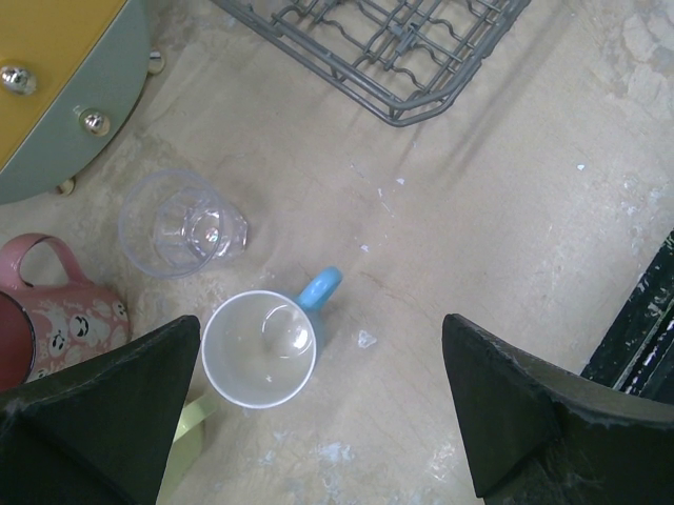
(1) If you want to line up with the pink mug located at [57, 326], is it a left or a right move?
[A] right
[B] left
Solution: B
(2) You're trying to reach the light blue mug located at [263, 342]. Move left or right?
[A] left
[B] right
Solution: A
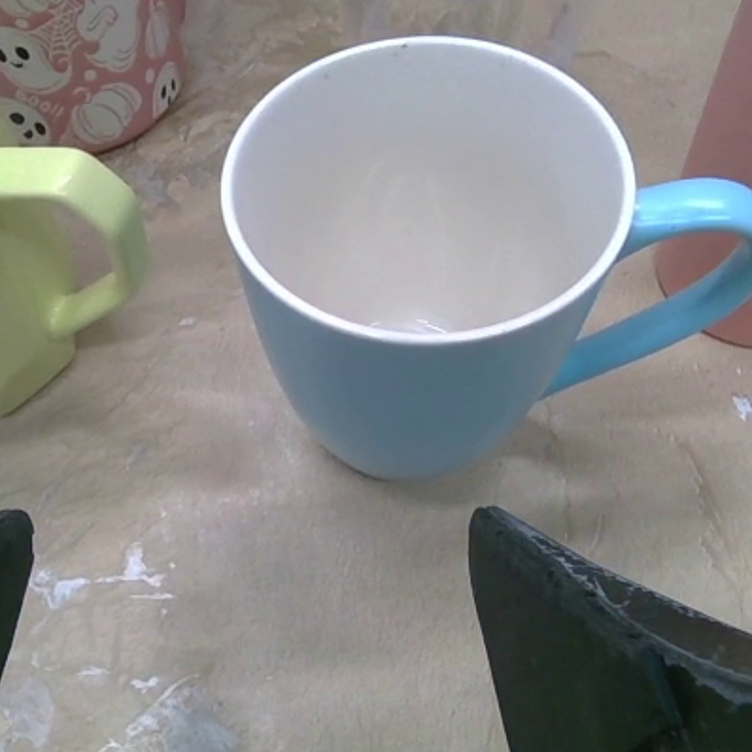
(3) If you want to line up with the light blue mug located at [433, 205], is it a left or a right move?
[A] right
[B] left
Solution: A
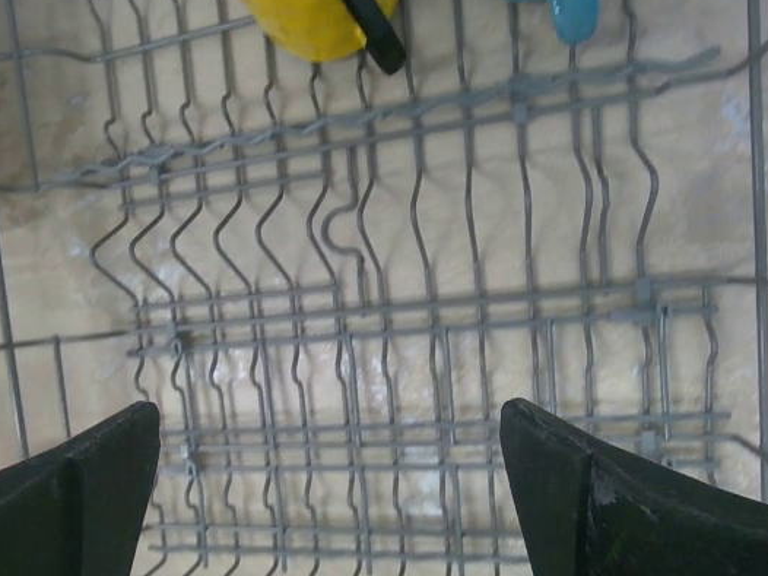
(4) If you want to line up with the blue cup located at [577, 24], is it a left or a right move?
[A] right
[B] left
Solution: A
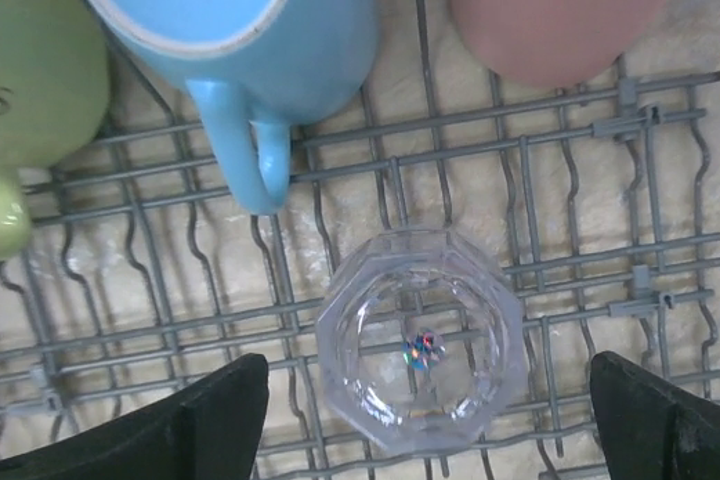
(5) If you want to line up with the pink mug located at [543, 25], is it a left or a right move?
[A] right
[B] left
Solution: A
